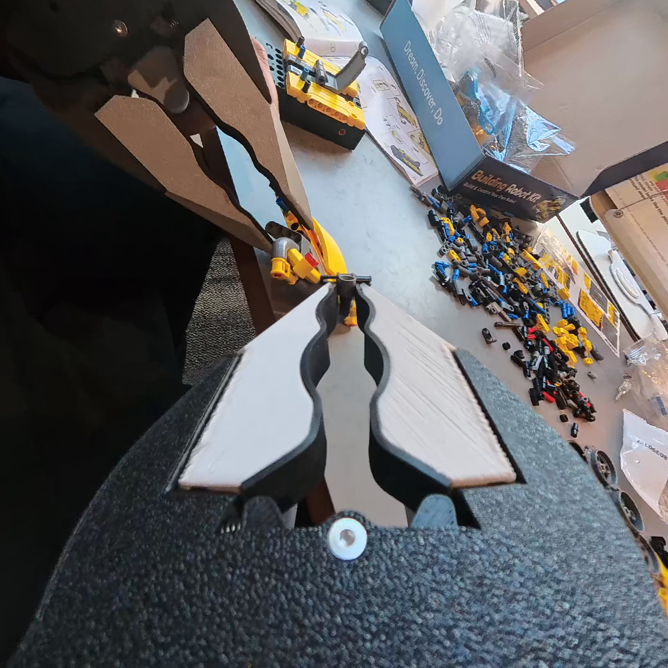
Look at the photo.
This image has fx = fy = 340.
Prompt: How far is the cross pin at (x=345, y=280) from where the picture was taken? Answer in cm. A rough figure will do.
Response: 15 cm

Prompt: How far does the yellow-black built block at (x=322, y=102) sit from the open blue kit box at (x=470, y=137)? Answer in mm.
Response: 186 mm

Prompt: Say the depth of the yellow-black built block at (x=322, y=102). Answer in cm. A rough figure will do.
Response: 27 cm

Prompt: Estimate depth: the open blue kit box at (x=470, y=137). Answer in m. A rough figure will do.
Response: 0.36 m

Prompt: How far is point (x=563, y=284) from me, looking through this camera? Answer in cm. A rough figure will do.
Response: 46 cm

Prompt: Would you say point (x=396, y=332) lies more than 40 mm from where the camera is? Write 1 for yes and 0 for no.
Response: 1

